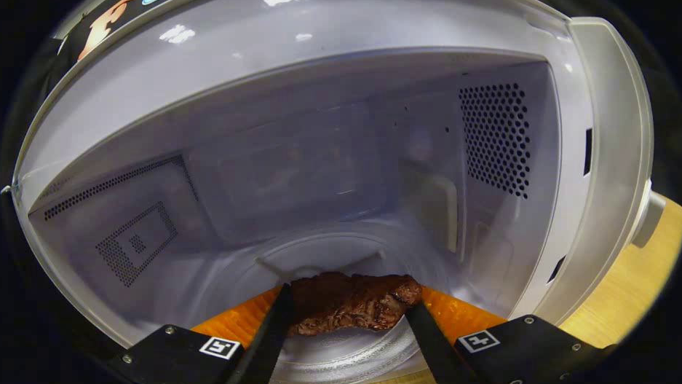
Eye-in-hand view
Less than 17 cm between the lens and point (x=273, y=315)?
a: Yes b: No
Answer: a
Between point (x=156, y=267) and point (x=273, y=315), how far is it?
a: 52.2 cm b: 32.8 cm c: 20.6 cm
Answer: c
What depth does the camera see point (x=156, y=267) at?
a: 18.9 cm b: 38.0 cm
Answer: a
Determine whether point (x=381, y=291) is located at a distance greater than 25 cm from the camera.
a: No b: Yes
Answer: a
